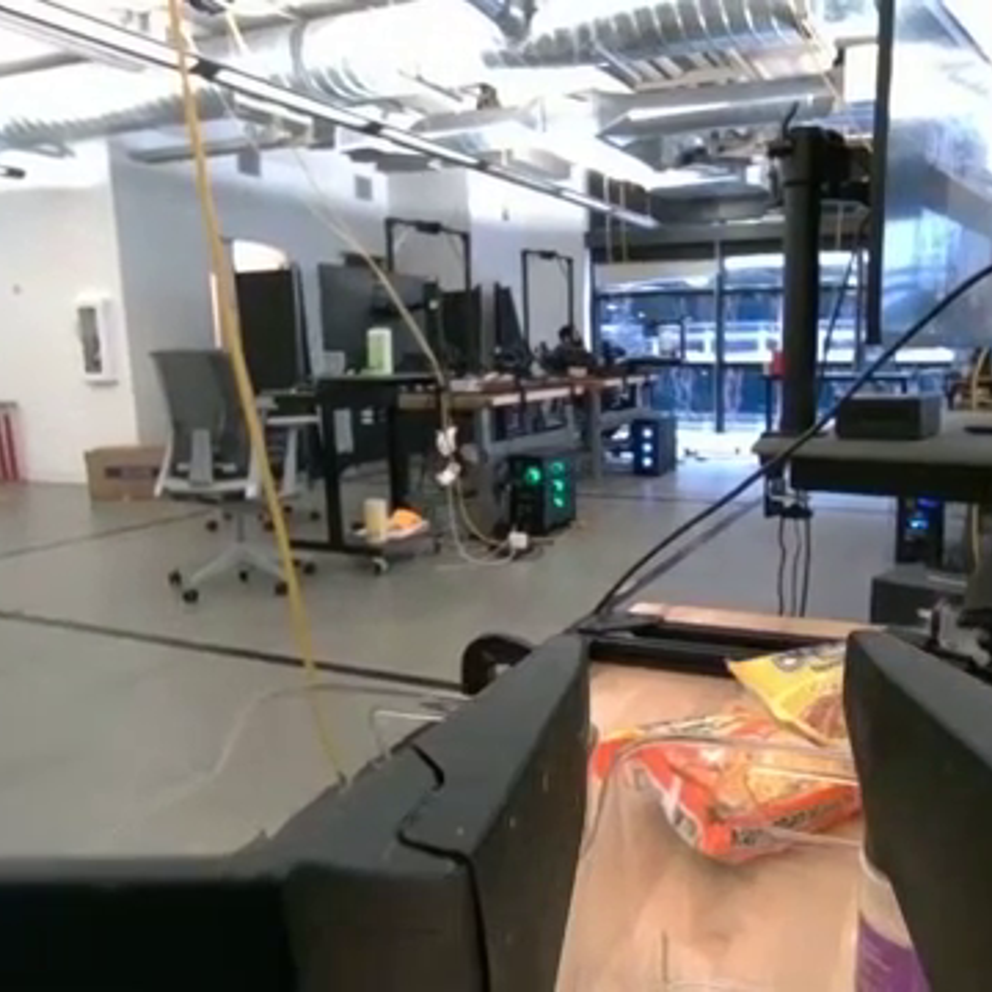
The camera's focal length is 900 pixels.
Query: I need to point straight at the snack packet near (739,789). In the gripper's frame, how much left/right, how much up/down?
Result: right 4.7 cm / down 24.2 cm
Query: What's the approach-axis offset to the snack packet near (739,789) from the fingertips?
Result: approx. 28.9 cm
